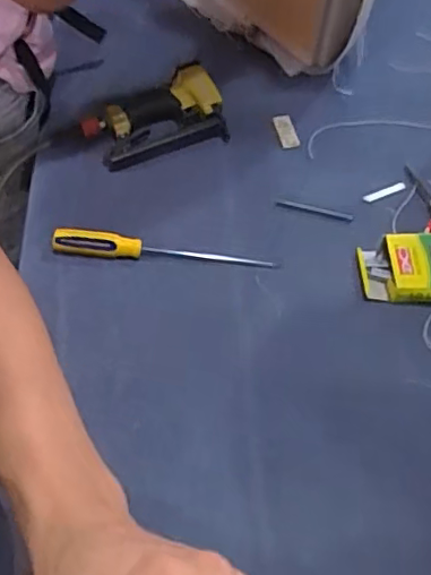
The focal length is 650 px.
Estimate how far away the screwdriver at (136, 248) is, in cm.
81.8
